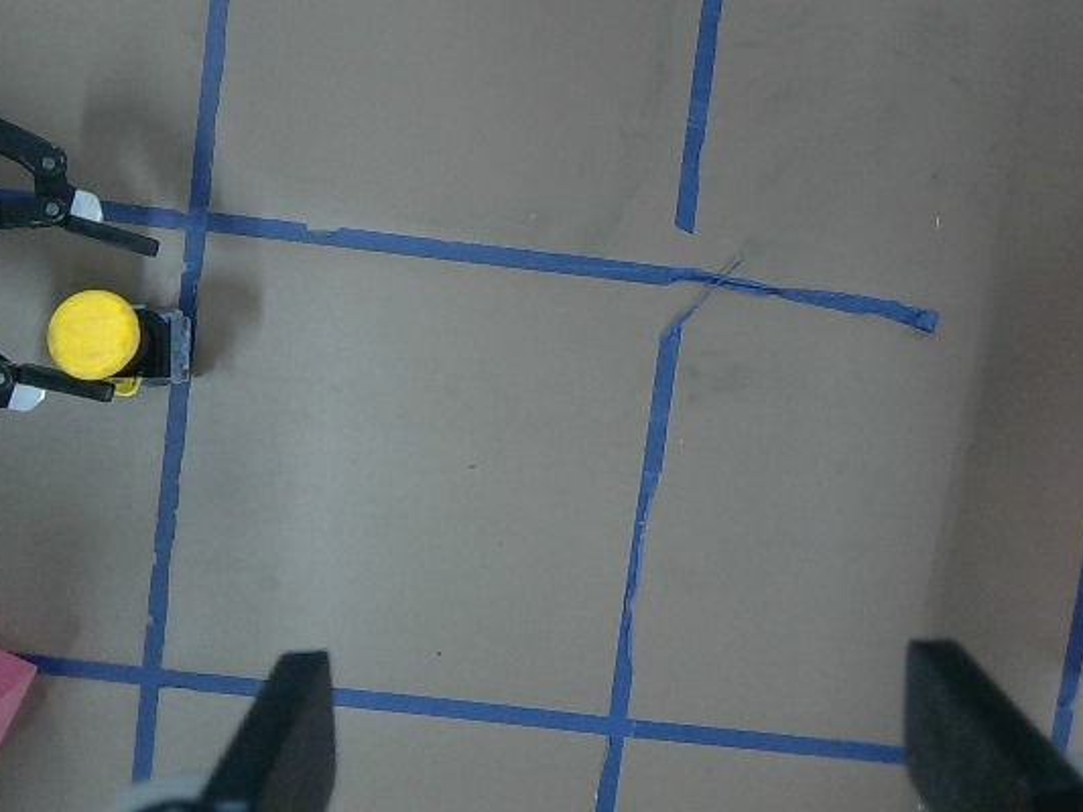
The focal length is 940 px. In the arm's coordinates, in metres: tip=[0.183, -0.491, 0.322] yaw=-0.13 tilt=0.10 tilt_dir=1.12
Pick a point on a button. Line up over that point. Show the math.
Button: at (94, 333)
Where the gripper would land: (552, 436)
Error right in the image: about -0.196 m
Error up in the image: about 0.057 m
Image right, in the arm's axes = (cos(yaw), sin(yaw)) = (cos(-0.13), sin(-0.13)) = (0.992, -0.130)
Image up, in the arm's axes = (-sin(yaw), cos(yaw)) = (0.130, 0.992)
Move = error right * image right + error up * image up = -0.196 * (0.992, -0.130) + 0.057 * (0.130, 0.992) = (-0.187, 0.082) m
New position = tip + move = (0.183, -0.491) + (-0.187, 0.082) = (-0.004, -0.409) m
Length of the move = sqrt((-0.187)^2 + 0.082^2) = 0.204 m
Lined up before moving (within 0.02 m)? 0.204 >= 0.02, so no
